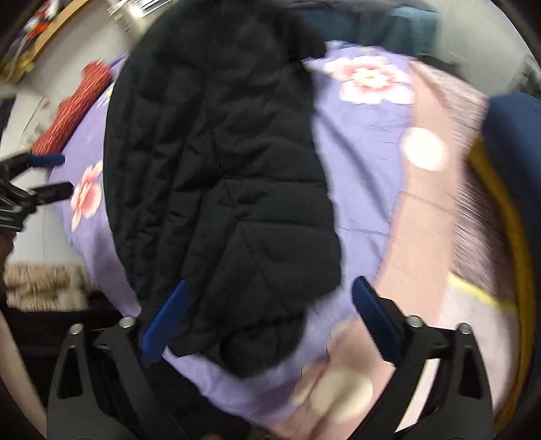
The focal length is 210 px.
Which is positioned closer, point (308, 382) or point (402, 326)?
point (402, 326)

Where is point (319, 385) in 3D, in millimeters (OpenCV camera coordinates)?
(48, 164, 156)

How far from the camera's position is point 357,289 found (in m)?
0.101

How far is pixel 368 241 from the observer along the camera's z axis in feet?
0.615

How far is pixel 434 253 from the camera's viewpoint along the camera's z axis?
166 millimetres

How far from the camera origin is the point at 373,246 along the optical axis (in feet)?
0.605

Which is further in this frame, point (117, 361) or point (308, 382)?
point (308, 382)

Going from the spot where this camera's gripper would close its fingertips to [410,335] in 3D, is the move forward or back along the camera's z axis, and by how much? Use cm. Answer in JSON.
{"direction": "back", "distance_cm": 7.3}

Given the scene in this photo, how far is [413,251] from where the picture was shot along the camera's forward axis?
0.567 ft

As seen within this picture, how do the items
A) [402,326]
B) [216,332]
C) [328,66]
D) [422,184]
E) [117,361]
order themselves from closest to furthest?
[117,361], [402,326], [216,332], [422,184], [328,66]

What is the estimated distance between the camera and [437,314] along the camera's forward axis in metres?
0.147

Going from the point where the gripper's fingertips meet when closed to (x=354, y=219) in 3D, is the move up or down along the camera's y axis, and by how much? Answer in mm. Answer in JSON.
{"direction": "up", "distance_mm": 38}

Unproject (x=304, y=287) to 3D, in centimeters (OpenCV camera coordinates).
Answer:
(2.1, 4.2, 12.5)

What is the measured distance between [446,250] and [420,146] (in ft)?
0.430

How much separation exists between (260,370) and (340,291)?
0.114 meters

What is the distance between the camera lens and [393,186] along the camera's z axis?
19.6 centimetres

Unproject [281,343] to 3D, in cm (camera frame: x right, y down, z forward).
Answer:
(0.9, 9.9, 14.7)

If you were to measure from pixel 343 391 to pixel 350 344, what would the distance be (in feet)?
0.182

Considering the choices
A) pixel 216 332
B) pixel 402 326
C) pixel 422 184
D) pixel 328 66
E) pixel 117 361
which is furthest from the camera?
pixel 328 66

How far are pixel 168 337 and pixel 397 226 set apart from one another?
0.211 meters

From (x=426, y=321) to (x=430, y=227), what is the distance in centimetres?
9.8

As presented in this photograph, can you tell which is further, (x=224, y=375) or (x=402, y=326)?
(x=224, y=375)

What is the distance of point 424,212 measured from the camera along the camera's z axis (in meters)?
0.180

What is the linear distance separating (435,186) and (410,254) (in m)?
0.089

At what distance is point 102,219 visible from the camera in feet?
0.951

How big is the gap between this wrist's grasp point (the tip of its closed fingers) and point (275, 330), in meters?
0.049

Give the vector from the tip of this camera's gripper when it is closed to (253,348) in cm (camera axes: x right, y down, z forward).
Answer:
(-1.5, 6.7, 1.7)
